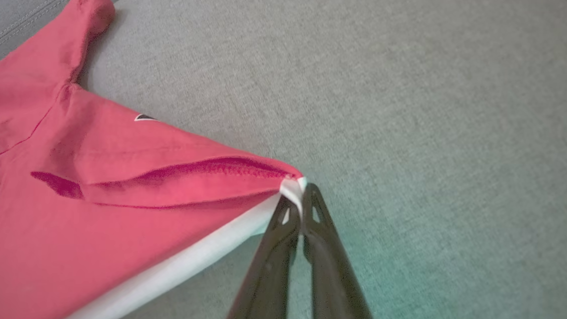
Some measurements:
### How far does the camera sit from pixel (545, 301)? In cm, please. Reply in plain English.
From the viewpoint of this photo, pixel (545, 301) is 11.1 centimeters away.

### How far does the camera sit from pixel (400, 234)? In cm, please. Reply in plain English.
From the viewpoint of this photo, pixel (400, 234) is 13.0 centimeters away.

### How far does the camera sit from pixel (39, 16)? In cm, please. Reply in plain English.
From the viewpoint of this photo, pixel (39, 16) is 33.5 centimeters away.

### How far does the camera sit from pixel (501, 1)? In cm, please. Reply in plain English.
From the viewpoint of this photo, pixel (501, 1) is 16.1 centimeters away.

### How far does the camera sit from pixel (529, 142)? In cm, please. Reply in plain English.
From the viewpoint of this photo, pixel (529, 142) is 13.0 centimeters away.

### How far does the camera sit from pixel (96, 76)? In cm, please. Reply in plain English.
From the viewpoint of this photo, pixel (96, 76) is 20.5 centimeters away.

